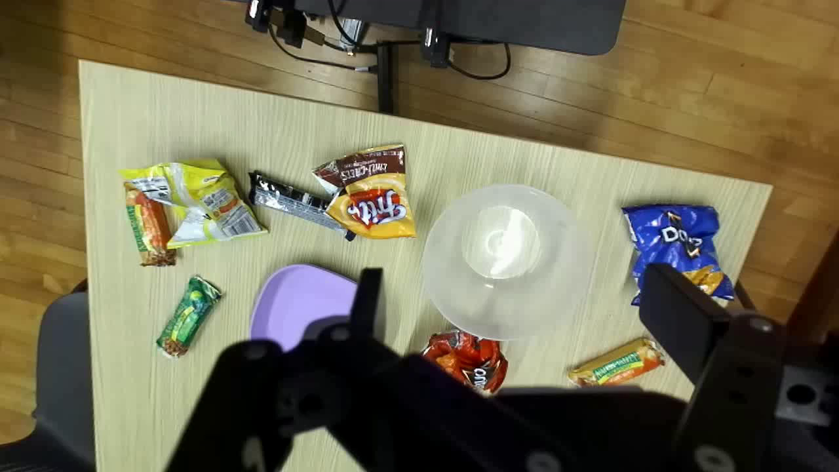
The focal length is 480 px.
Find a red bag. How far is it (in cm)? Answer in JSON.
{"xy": [472, 360], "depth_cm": 66.8}
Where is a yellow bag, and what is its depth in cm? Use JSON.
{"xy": [203, 199], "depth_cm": 62.4}
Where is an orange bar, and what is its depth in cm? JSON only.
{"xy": [151, 229], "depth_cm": 66.4}
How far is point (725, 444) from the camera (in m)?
0.073
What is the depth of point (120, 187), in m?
0.669
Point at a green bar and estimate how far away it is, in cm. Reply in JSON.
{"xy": [189, 315], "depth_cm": 70.1}
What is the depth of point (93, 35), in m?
1.407
